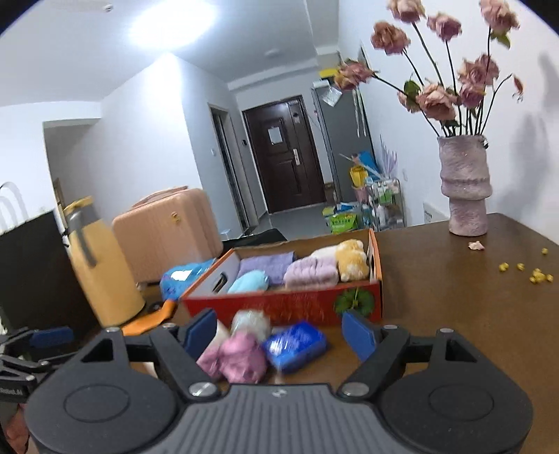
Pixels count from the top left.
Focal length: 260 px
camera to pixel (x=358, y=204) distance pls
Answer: 278.6 centimetres.
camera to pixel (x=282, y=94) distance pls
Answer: 413.1 centimetres.
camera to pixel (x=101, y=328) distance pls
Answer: 52.7 centimetres.
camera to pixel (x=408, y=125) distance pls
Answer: 132.7 centimetres.
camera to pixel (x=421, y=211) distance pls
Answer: 148.8 centimetres.
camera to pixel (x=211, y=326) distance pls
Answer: 12.8 centimetres.
